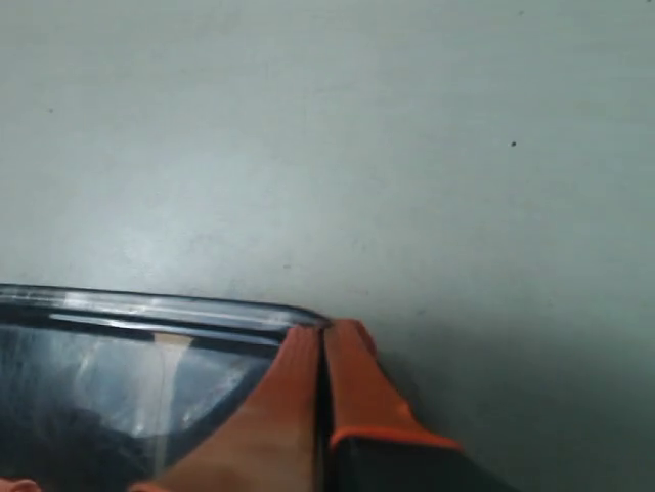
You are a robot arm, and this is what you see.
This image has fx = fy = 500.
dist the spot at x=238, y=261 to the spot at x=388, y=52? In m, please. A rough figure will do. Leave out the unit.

0.10

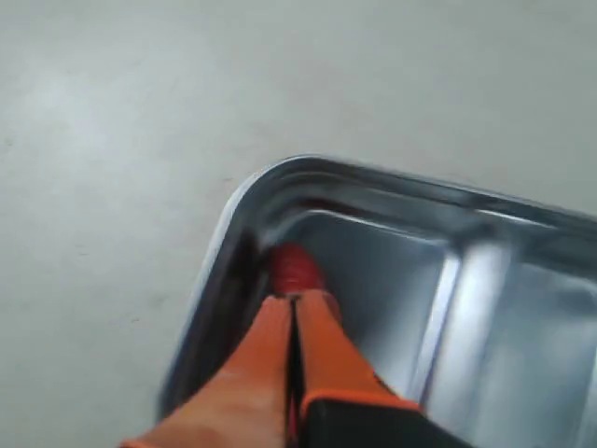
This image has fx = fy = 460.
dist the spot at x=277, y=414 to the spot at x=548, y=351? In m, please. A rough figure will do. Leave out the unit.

0.20

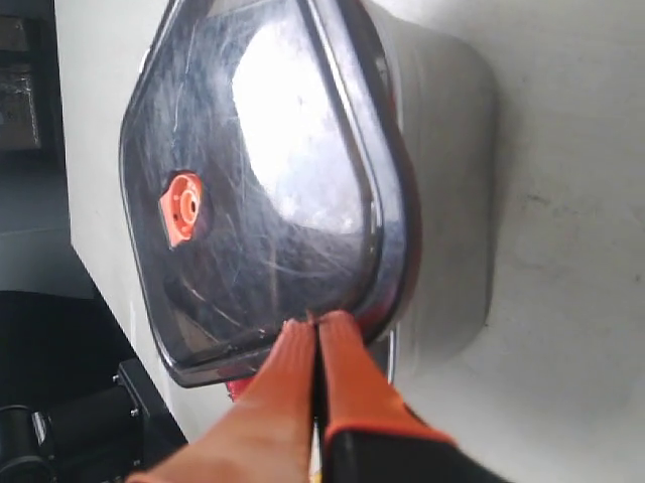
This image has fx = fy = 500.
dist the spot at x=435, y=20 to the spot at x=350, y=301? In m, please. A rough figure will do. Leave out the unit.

0.12

